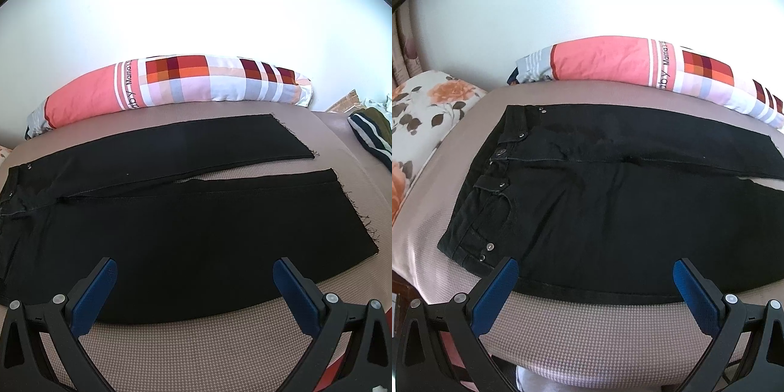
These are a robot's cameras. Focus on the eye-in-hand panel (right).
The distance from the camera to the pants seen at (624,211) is 24.4 centimeters.
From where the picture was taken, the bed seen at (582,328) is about 16.4 centimeters away.
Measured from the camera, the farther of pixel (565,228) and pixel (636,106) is pixel (636,106).
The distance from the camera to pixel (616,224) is 23.5 centimeters.
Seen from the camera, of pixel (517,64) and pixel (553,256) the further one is pixel (517,64).
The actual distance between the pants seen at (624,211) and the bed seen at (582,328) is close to 15.8 centimeters.
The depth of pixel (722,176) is 27.1 centimeters.
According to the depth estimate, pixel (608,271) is 20.3 centimeters from the camera.
